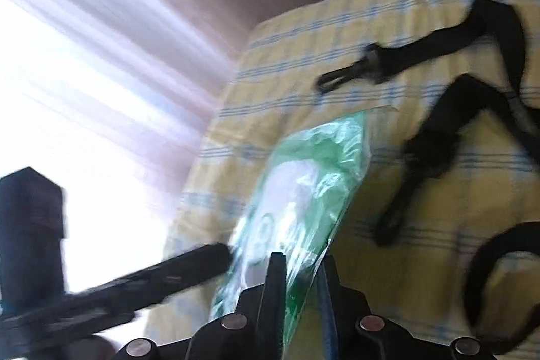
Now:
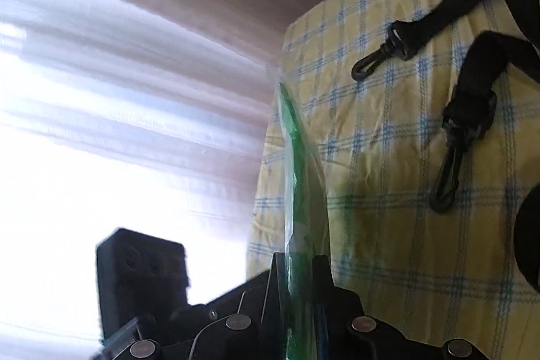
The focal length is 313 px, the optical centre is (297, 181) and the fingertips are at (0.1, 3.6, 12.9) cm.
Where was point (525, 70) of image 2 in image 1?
[501, 121]
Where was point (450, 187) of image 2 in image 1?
[396, 221]
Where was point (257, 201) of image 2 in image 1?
[184, 195]
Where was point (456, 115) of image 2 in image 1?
[419, 149]
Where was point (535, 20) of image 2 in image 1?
[518, 76]
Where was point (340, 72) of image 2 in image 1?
[302, 80]
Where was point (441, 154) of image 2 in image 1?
[392, 185]
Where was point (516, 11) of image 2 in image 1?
[502, 63]
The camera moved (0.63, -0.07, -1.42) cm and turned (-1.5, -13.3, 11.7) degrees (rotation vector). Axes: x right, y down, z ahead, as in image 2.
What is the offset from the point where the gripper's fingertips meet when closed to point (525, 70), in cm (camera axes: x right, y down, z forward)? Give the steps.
In image 1: (501, 121)
Lens distortion: too large to triangulate
Depth by eye: about 12.1 cm
Right of the camera: about 11.6 cm
Down from the camera: about -5.7 cm
From the fingertips = (right, down, depth) - fingertips = (11.6, -5.7, 12.1) - (0.1, 3.6, 12.9) = (11.5, -9.3, -0.8) cm
Between the fingers? no
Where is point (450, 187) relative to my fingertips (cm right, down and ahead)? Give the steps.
In image 1: (396, 221)
Lens distortion: too large to triangulate
Depth by eye: about 16.0 cm
Right of the camera: about 8.6 cm
Down from the camera: about 0.3 cm
From the fingertips = (right, down, depth) - fingertips = (8.6, 0.3, 16.0) - (0.1, 3.6, 12.9) = (8.5, -3.3, 3.1) cm
Between the fingers? no
